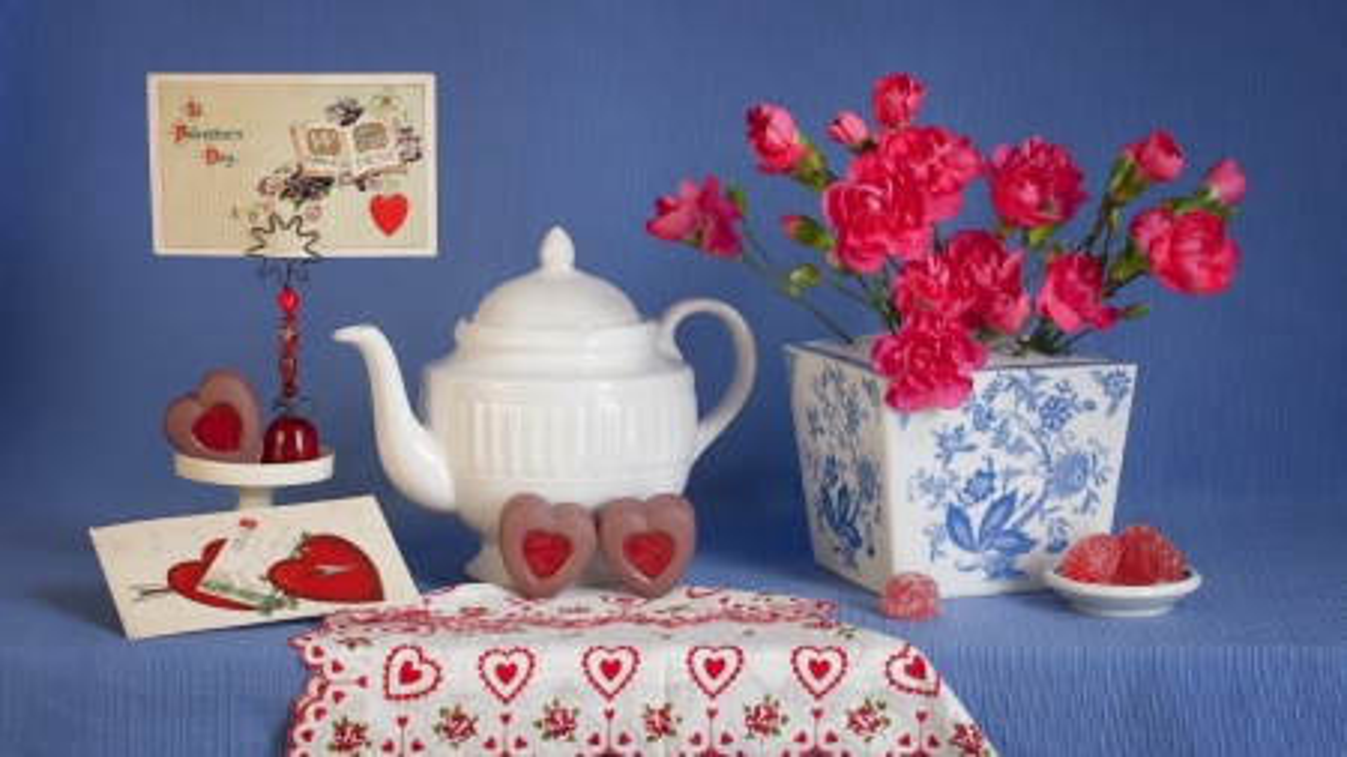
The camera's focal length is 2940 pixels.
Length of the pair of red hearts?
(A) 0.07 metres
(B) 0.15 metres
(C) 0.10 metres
(C) 0.10 metres
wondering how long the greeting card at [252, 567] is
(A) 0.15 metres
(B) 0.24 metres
(A) 0.15 metres
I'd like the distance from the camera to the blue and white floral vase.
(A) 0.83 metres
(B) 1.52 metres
(B) 1.52 metres
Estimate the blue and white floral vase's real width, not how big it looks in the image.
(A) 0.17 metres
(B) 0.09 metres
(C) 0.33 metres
(A) 0.17 metres
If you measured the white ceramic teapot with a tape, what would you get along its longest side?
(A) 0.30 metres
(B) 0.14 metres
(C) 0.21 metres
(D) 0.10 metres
(C) 0.21 metres
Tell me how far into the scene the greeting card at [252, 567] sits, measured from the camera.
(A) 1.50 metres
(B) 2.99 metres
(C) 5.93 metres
(A) 1.50 metres
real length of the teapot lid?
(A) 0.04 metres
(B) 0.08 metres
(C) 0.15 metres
(B) 0.08 metres
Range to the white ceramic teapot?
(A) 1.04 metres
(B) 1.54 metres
(B) 1.54 metres
